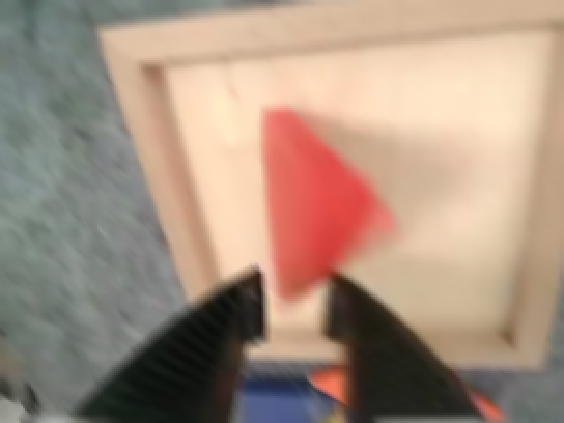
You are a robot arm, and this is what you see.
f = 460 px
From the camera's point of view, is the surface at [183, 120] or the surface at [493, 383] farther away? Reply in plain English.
Of the surface at [493, 383] and the surface at [183, 120], the one farther from the camera is the surface at [493, 383].
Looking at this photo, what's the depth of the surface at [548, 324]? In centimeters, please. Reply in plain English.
The range from the camera to the surface at [548, 324] is 15.4 cm.
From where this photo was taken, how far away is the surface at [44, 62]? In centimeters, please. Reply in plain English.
The scene depth at the surface at [44, 62] is 14.3 cm.
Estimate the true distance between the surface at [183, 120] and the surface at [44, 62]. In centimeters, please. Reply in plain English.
A string stretched from the surface at [183, 120] to the surface at [44, 62] would measure 4.6 cm.
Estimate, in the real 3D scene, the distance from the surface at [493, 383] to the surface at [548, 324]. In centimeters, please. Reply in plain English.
The 3D distance between the surface at [493, 383] and the surface at [548, 324] comes to 4.4 cm.
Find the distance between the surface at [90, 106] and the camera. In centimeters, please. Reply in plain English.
In camera coordinates, the surface at [90, 106] has a depth of 14.8 cm.
